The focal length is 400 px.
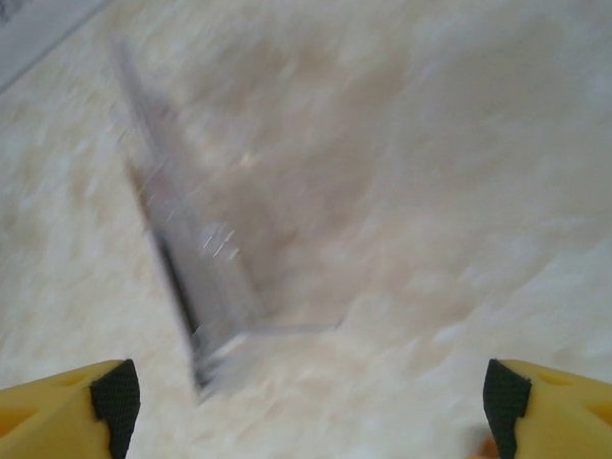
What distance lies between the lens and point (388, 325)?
0.230 m

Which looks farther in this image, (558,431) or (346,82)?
(346,82)

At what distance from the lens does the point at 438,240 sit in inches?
8.85

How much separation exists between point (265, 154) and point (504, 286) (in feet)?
0.603

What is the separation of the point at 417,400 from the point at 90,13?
534mm

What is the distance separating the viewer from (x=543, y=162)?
0.206m

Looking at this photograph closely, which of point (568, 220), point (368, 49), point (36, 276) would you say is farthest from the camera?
point (36, 276)

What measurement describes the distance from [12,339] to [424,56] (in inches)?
18.83

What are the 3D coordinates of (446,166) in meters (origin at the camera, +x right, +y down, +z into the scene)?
(0.081, -0.037, 0.231)

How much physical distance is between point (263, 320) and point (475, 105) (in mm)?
189

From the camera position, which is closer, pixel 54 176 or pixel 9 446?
pixel 9 446

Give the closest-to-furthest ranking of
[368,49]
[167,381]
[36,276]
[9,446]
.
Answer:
[9,446], [368,49], [167,381], [36,276]

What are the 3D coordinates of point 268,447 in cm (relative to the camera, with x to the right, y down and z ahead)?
(-2.4, 13.8, 25.2)

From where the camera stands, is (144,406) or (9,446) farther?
(144,406)

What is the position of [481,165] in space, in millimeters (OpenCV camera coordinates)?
(98, -36, 221)

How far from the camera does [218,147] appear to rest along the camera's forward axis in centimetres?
32.4

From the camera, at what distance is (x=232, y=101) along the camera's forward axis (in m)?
0.326

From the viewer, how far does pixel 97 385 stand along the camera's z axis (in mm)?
78

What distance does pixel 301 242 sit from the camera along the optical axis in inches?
10.57

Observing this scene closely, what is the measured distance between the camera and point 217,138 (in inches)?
12.84

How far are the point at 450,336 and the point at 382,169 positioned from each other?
0.107m

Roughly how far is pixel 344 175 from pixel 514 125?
0.102 metres

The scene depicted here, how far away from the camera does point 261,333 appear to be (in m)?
0.271
